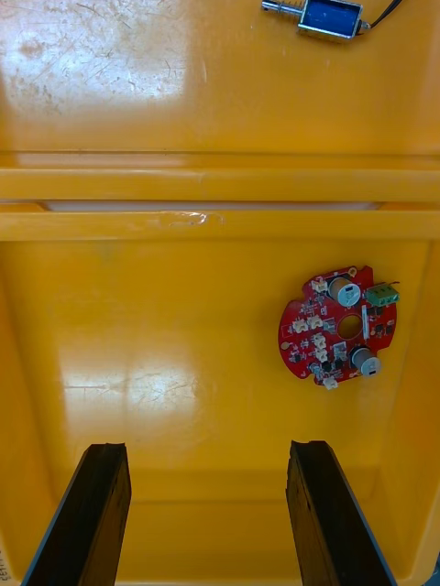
- For the round red circuit board near (340, 326) and point (264, 76), how much farther from the camera is the first (inches)? Digits only.
= 2.2
- How far does the camera sit from point (337, 40) (inches)? Digits only.
= 7.9
- Do you think point (285, 288) or point (107, 422) is closer to the camera?
= point (285, 288)
- If you measured straight from the round red circuit board near (340, 326) to point (198, 471) with a ruler, what would you get (inches)? Digits only.
= 7.1
- Tell me the distance from the viewpoint to point (198, 471). In inches, please. Digits only.
= 12.5
- Find the distance between point (394, 466) and the camera. In inches, please. Digits only.
= 11.7
- Find the depth of point (78, 171). In inches, please. Digits only.
= 6.6
- I want to know how far point (285, 288) is from point (264, 76). In inches, please. Digits only.
= 5.3
